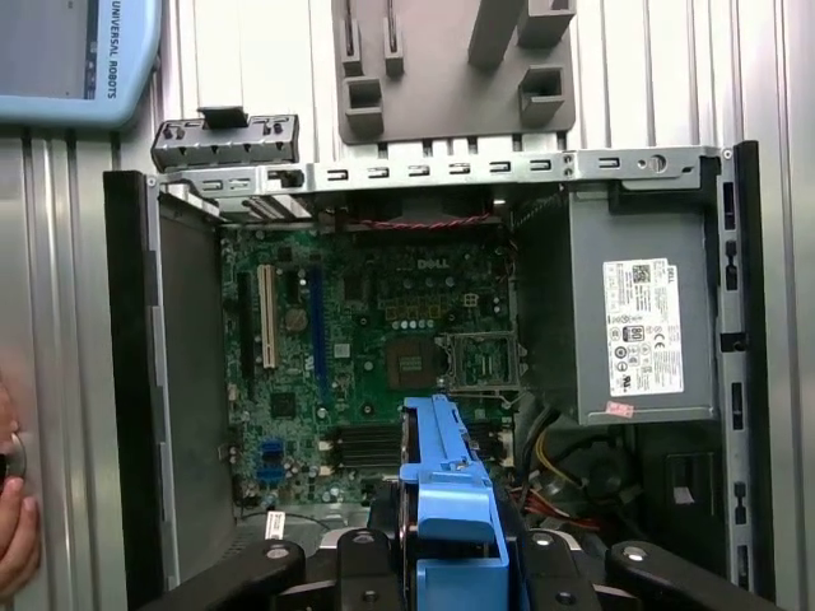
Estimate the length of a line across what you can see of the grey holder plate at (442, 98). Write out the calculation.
True size ~ 20.4 cm
Edges: (337, 72), (570, 59)
Size in pixels = sqrt((570 - 337)**2 + (72 - 59)**2) = 233 px
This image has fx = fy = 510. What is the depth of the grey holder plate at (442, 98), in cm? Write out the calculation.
Depth = focal length * true size / size in pixels = 510 * 20.4 / 233 = 44.7 cm
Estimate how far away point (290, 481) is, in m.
0.427
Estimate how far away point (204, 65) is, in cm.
44.3
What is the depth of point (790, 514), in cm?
45.0
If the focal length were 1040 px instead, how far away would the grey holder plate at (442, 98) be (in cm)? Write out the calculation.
Depth = focal length * true size / size in pixels = 1040 * 20.4 / 233 = 91.1 cm
